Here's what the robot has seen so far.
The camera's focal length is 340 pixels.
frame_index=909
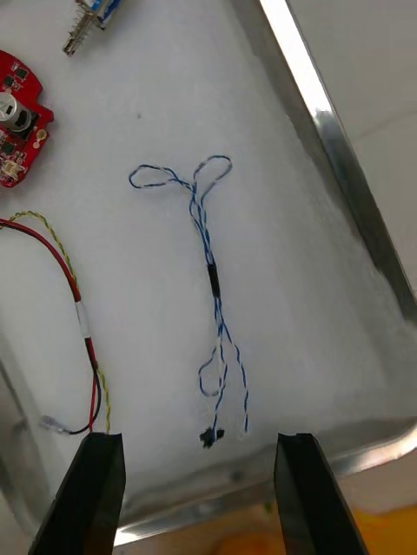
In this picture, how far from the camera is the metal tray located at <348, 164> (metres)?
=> 0.177
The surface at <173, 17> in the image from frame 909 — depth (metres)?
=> 0.187
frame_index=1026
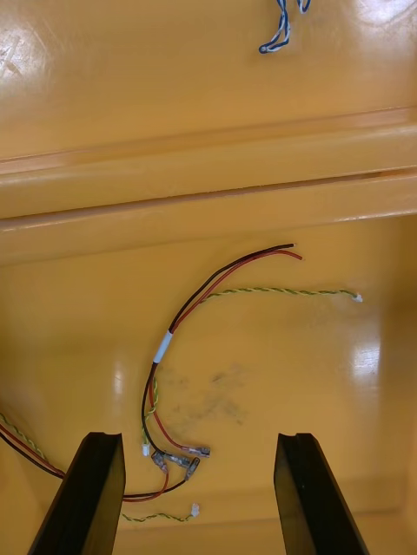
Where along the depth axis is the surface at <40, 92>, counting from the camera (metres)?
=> 0.163
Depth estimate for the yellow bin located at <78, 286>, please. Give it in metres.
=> 0.203
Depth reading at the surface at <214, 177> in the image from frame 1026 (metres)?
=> 0.118
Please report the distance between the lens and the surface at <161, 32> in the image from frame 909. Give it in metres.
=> 0.189
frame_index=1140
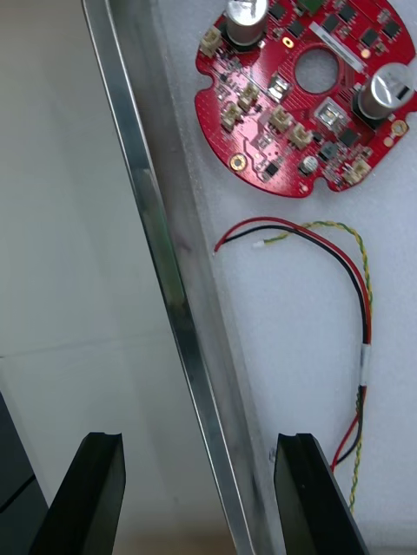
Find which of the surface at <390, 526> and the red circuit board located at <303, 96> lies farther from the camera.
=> surface at <390, 526>
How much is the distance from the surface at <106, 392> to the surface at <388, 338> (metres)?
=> 0.166
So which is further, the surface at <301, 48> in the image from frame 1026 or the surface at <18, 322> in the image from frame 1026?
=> surface at <18, 322> in the image from frame 1026
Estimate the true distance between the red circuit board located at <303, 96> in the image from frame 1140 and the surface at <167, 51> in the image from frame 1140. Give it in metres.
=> 0.066
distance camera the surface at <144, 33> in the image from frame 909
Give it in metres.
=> 0.191
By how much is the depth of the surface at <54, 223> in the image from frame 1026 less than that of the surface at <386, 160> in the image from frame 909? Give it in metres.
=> 0.061
